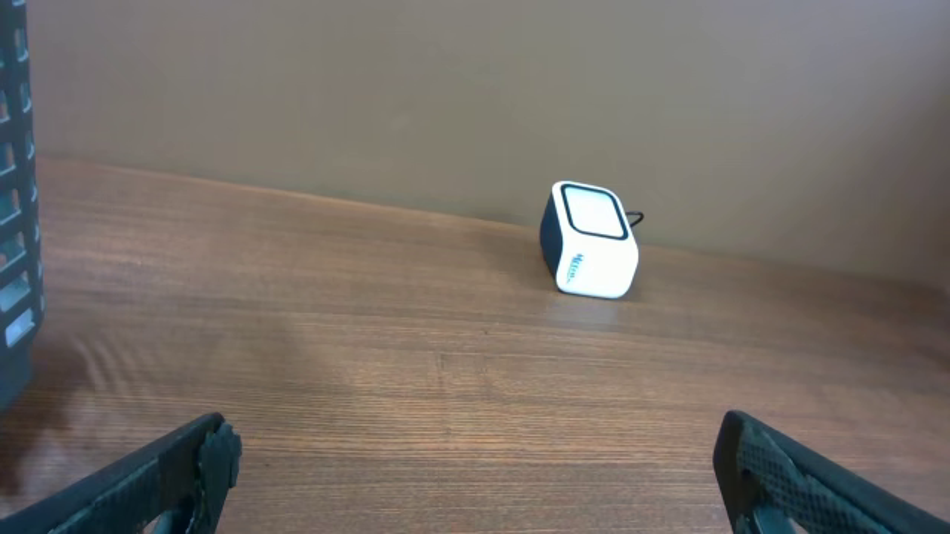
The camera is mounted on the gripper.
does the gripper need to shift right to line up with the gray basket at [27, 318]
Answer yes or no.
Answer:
No.
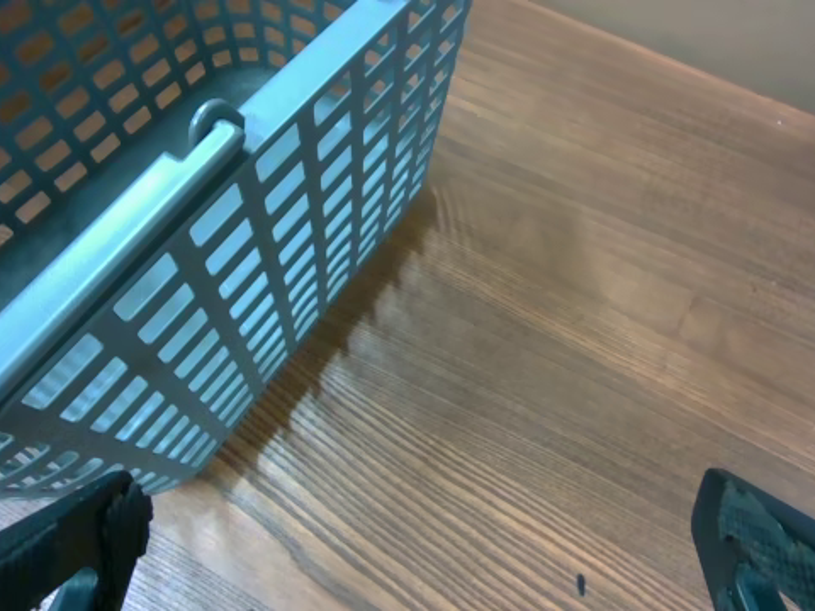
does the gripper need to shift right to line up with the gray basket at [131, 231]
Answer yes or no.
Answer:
No.
